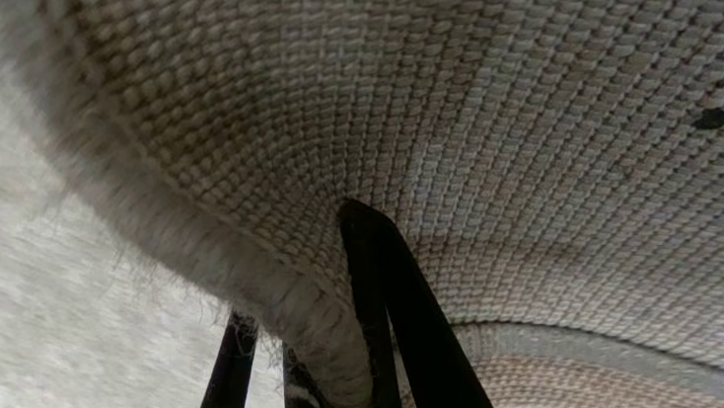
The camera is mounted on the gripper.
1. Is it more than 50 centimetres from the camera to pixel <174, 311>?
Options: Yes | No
No
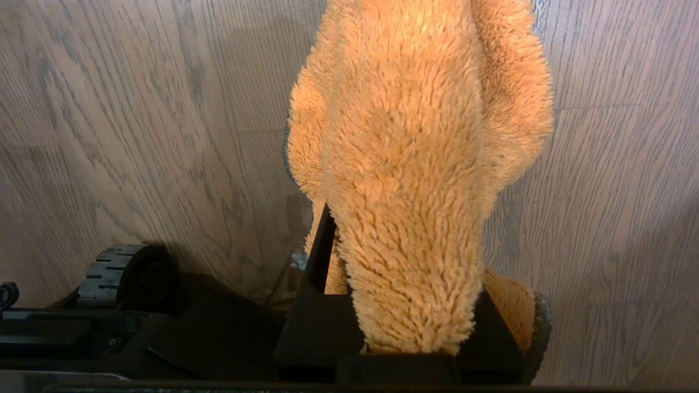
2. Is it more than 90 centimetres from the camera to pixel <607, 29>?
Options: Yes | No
No
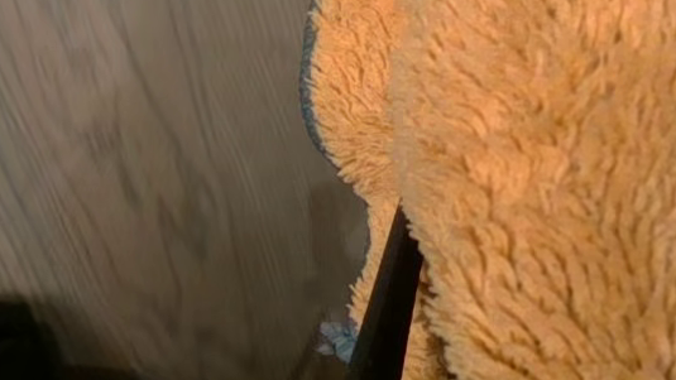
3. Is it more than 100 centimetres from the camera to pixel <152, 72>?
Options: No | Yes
No
